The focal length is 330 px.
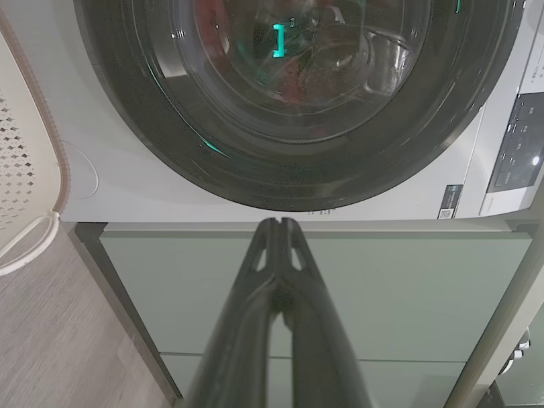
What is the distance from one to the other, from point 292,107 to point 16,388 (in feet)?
2.150

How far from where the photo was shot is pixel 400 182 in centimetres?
44.3

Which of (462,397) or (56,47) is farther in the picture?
(462,397)

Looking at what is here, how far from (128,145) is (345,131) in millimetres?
323

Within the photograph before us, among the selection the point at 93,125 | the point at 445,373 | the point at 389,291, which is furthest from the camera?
the point at 445,373

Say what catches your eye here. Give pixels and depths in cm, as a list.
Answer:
- door (141, 104): 42.0 cm

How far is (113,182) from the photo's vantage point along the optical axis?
54.9 cm

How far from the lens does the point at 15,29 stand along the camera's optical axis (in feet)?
1.370

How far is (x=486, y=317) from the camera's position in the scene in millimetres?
670

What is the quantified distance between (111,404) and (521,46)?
110.0 centimetres

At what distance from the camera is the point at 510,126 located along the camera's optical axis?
1.410ft

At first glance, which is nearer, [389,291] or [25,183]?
[25,183]

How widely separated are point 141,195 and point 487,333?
0.784 meters

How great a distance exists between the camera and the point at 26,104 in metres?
0.422

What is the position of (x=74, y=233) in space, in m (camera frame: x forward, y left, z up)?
(0.711, 0.416, -0.062)

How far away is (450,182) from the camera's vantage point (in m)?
0.485

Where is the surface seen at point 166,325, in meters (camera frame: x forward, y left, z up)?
(0.799, 0.249, -0.284)

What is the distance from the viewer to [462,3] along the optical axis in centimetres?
33.3
